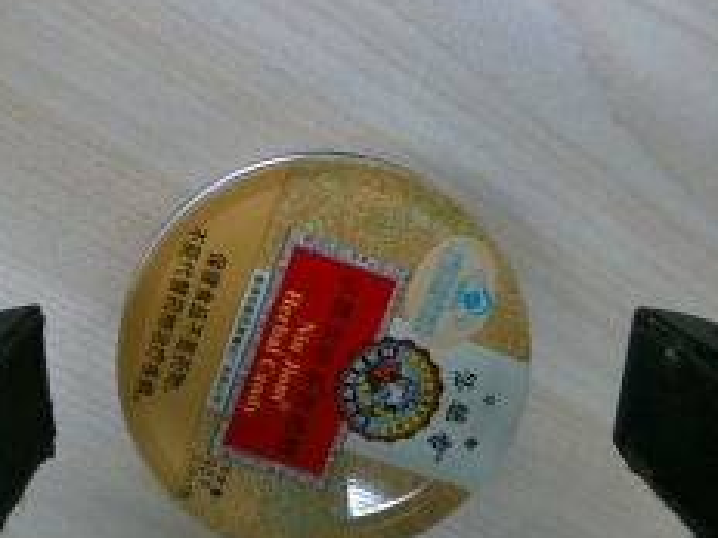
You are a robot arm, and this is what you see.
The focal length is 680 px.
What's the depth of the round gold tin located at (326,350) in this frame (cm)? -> 11.2
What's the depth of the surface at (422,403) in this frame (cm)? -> 11.6
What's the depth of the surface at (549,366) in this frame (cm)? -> 14.5
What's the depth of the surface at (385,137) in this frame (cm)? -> 13.3
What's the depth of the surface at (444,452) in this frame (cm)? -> 11.8
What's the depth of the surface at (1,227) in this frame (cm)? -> 12.2
